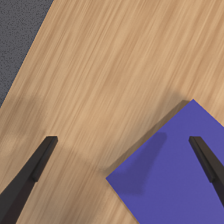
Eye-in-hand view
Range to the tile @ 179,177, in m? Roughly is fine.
Around 0.13 metres.

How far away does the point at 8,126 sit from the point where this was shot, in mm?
I'd estimate 195 millimetres.

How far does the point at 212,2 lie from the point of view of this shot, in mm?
Roughly 150 millimetres from the viewpoint.

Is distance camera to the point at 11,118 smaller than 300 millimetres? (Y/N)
Y

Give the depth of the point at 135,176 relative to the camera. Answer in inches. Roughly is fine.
Roughly 5 inches.

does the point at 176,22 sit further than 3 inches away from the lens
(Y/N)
Y

